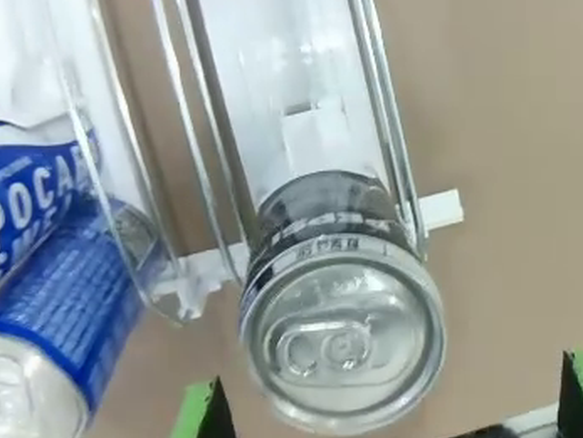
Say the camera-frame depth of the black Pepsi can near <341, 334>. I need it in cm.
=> 15.4
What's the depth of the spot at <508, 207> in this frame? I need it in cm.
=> 29.6
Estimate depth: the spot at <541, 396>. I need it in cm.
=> 33.2
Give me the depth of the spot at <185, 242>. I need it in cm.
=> 29.9
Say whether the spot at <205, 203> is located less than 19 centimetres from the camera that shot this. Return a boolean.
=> False
